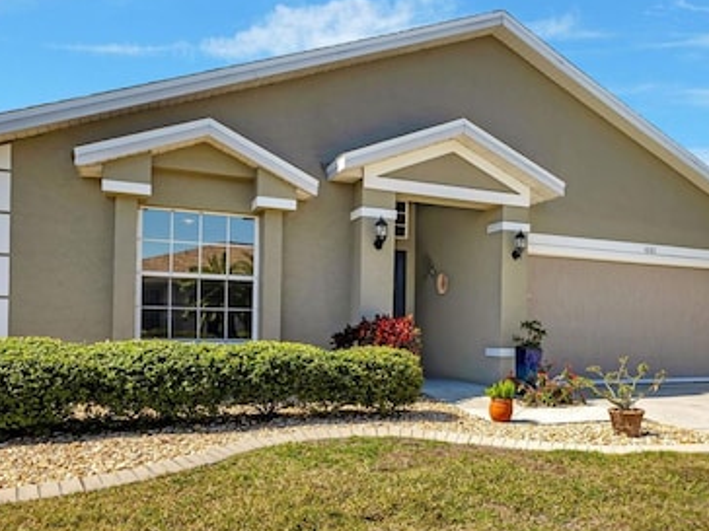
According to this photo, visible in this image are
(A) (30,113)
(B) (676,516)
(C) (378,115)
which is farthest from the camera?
(C) (378,115)

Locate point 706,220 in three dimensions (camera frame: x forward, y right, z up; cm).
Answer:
(1428, 797, 104)

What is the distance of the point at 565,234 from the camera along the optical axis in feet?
42.8

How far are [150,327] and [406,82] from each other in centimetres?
625

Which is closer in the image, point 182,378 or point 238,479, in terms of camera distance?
point 238,479

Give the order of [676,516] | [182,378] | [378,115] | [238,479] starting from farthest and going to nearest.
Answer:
[378,115]
[182,378]
[238,479]
[676,516]

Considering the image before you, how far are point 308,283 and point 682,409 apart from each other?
6403mm

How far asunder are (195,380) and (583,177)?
931cm

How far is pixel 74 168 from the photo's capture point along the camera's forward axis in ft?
34.0

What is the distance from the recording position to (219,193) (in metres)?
10.8

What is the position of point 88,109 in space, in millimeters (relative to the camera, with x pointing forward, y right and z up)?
(10236, -3691, 2174)

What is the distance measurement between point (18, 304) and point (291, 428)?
193 inches

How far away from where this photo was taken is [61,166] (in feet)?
33.9

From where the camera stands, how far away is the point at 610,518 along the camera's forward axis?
4.55 metres

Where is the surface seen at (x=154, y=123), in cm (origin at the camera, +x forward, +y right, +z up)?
(1089, -298, 214)

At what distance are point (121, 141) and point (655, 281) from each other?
35.2 feet

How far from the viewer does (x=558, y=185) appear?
11970 millimetres

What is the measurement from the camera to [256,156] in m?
10.7

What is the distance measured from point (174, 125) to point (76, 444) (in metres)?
5.55

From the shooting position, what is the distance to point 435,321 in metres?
13.8

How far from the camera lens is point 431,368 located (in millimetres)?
13889
